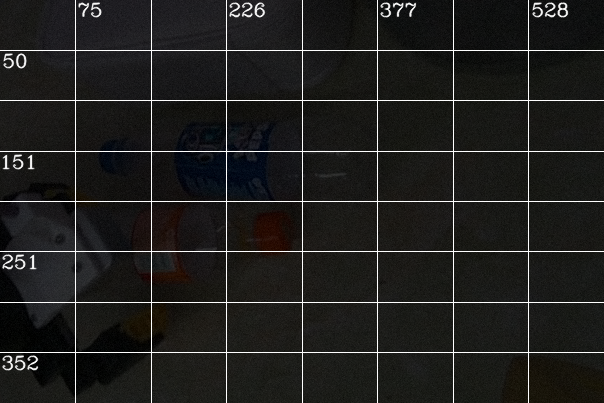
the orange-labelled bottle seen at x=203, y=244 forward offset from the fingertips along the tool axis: 10.4 inches
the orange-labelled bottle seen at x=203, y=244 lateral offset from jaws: 1.0 inches left
